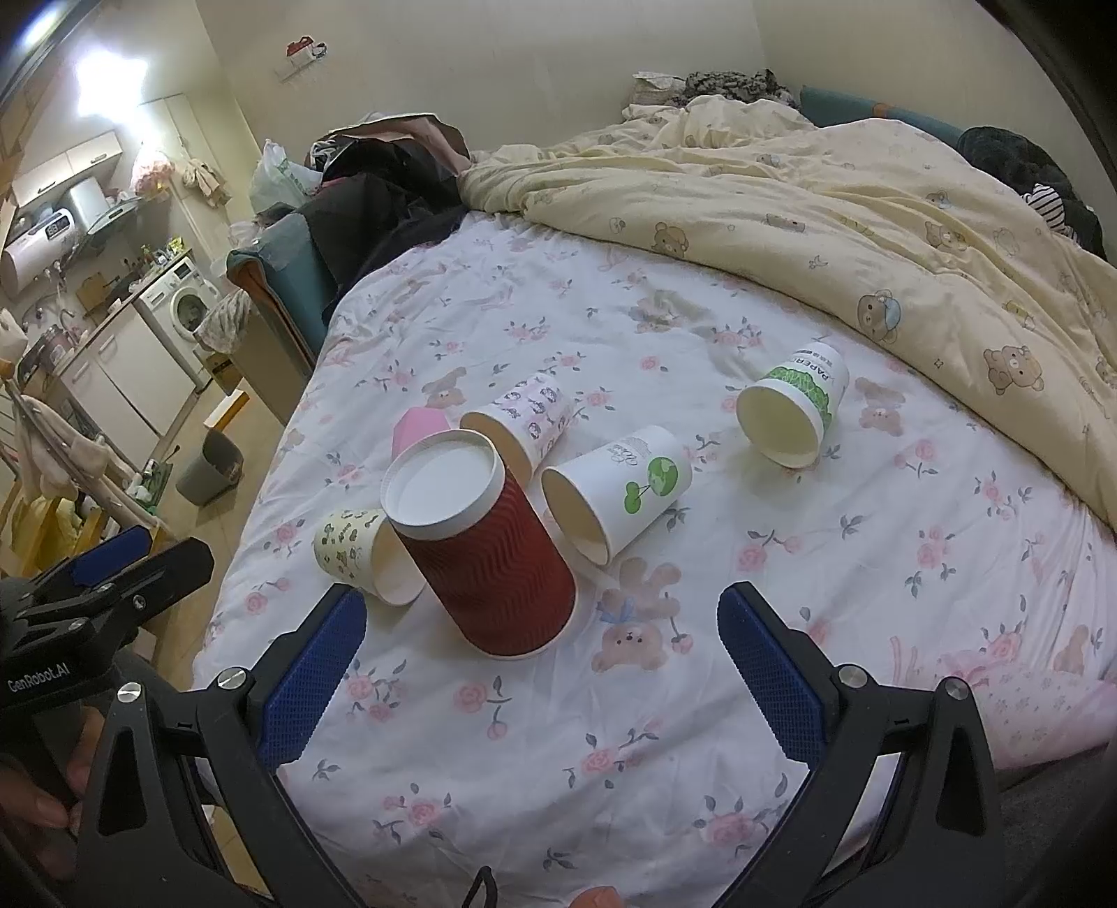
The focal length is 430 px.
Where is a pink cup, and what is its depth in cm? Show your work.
Position in the image: (417, 423)
Opposite edges: (391, 439), (444, 412)
Apparent size = √((444 − 391)² + (439 − 412)²) = 59 px
Actual size ≈ 5.2 cm
Depth = focal length × actual size ÷ apparent size = 430 × 5.2 ÷ 59 = 37.9 cm
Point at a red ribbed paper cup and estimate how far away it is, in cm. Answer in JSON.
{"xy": [482, 545], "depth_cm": 18.9}
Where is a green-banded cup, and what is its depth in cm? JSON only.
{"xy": [796, 406], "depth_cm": 24.3}
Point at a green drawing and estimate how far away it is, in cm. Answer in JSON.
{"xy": [632, 502], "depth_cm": 24.9}
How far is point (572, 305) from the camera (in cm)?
50.6
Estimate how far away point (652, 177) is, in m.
0.53
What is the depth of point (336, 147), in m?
0.97
